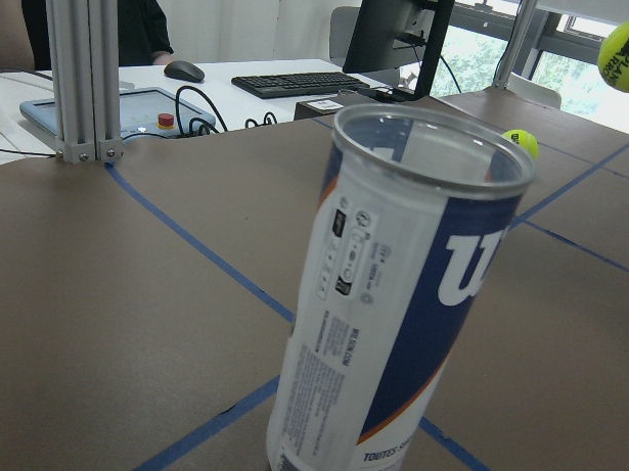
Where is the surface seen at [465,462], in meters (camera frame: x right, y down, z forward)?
(0.098, 0.147, 0.307)

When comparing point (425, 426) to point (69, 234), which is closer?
point (425, 426)

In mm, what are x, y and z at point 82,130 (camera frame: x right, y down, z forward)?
(-261, -119, 533)

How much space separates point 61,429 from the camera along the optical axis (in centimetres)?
27.8

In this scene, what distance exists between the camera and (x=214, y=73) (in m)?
1.36

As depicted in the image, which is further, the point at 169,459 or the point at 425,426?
the point at 425,426

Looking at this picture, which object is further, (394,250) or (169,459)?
(169,459)

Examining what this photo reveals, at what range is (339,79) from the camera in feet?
4.90

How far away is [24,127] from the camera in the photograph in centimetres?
83.9

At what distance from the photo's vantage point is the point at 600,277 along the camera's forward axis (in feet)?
1.80

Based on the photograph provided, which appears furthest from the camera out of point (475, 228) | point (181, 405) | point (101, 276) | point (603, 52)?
point (603, 52)

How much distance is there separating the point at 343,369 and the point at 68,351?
226mm

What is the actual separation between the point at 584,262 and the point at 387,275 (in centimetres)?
50.5

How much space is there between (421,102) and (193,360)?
2.937ft

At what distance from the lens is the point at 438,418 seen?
334 mm

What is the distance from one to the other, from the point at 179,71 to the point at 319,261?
1.20 metres

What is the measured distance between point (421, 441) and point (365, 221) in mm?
214

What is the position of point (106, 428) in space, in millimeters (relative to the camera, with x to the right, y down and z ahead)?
(-125, 116, 283)

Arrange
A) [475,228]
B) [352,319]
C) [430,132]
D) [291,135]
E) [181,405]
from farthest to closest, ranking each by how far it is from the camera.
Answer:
[291,135] > [181,405] > [430,132] > [352,319] > [475,228]

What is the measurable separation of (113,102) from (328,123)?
0.40 m

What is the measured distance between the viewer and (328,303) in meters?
0.19

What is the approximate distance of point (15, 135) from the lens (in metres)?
0.81

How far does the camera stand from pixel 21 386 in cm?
29.7
